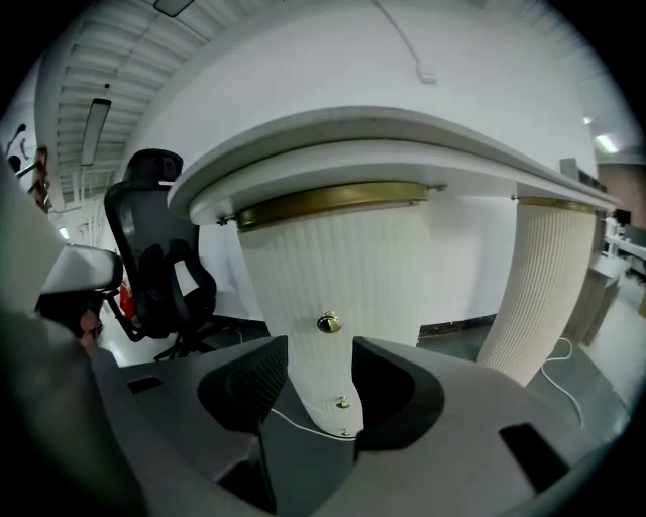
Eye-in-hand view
Of pixel (397, 158) and pixel (201, 183), the lower depth value goes to pixel (397, 158).
The estimated depth of pixel (213, 331) from the camera is 945 millimetres.
Measured in 3D, the distance from pixel (462, 283) to pixel (257, 171) is 834 millimetres.
By my estimate, pixel (230, 294) is 920 millimetres from the camera.
The depth of pixel (257, 171) is 81 millimetres.
The distance from the camera to pixel (440, 236) is 523 millimetres.
The camera is separated from pixel (462, 283) by 544 millimetres.
Measured in 3D, the distance from pixel (213, 331) to pixel (440, 236) is 1508 millimetres.
